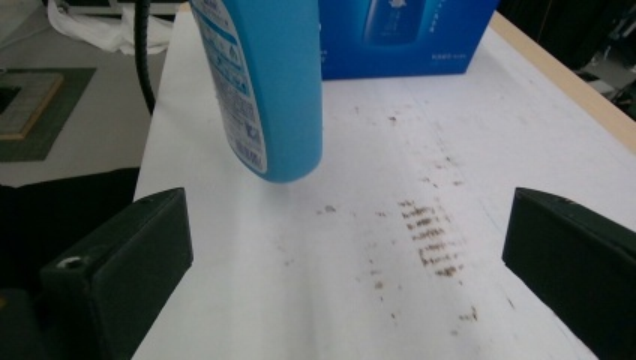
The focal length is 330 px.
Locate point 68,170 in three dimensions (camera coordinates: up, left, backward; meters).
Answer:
(0.033, 0.874, -1.135)

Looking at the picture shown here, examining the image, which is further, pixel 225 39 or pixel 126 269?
pixel 225 39

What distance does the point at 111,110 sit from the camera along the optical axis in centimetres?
135.9

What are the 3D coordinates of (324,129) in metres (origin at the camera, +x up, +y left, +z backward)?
(0.052, -0.008, -0.344)

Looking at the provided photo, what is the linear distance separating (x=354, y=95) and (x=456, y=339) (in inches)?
10.73

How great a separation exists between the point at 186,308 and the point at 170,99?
0.787ft

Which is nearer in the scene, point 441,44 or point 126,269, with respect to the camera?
point 126,269

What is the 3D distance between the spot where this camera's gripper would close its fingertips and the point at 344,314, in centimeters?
13.9

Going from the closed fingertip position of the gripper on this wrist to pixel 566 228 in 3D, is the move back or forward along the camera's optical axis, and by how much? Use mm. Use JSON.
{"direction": "back", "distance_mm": 39}

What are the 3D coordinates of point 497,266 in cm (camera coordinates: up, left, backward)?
(-6.7, -13.9, -25.1)

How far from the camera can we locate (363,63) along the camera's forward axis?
39.3cm

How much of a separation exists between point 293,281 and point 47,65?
193.6 centimetres

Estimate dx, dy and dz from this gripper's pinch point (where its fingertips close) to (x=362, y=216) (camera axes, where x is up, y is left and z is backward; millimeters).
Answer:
(-25, -29, -162)

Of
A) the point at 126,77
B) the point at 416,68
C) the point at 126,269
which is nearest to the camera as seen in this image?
the point at 126,269

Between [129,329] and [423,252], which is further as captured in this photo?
[423,252]

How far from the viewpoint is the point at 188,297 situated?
22.4 cm

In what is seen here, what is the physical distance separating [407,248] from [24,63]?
204.5 cm

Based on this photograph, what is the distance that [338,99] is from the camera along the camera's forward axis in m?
0.379

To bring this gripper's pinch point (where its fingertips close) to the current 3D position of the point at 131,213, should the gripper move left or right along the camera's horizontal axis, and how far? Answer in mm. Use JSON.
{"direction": "left", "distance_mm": 53}

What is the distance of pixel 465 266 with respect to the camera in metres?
0.250

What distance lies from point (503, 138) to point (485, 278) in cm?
17.5

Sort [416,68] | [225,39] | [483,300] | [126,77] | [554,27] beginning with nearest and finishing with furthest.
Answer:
[225,39] < [483,300] < [416,68] < [126,77] < [554,27]

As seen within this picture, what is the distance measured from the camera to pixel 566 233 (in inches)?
2.88

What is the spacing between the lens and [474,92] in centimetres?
40.6

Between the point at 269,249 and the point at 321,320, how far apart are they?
65mm

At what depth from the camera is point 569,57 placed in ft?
5.625

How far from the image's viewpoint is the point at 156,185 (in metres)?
0.284
